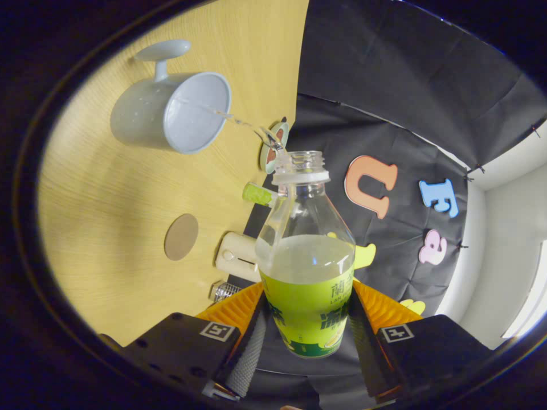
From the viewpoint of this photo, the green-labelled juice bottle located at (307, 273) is 9.3 centimeters away.
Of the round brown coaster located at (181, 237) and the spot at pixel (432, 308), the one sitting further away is the spot at pixel (432, 308).
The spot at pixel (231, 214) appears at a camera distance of 61.0 centimeters.
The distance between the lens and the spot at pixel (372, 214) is 79.2 centimeters.
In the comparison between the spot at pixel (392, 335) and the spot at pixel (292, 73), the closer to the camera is the spot at pixel (392, 335).
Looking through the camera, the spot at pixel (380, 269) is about 74.5 centimeters away.
